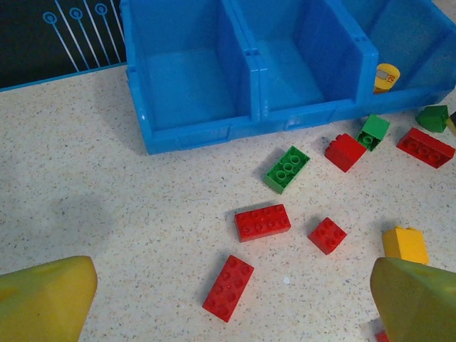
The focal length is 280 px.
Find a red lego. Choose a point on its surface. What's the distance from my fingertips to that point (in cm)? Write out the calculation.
Where the fingertips would meet: at (231, 272), depth ≈ 9.3 cm
Red lego: at (224, 296), depth ≈ 29.7 cm
Forward = object depth - fingertip depth = 29.7 - 9.3 = 20.4 cm
Right of the fingertips ≈ -0.5 cm
Down from the fingertips ≈ 10.1 cm
Distance = √(forward² + right² + down²) = √(20.4² + (-0.5)² + 10.1²) = 22.8 cm
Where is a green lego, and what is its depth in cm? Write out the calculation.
Location: (279, 177)
Opposite edges: (278, 162), (295, 177)
Apparent span = √((295 - 278)² + (177 - 162)²) = 23 px
Real span ≈ 3.0 cm
Depth = focal length · real span / apparent span = 280 · 3.0 / 23 = 36.5 cm
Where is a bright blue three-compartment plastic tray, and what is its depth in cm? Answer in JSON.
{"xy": [222, 70], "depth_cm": 48.1}
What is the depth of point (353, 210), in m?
0.371
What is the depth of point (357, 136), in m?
0.409
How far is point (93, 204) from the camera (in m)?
0.360
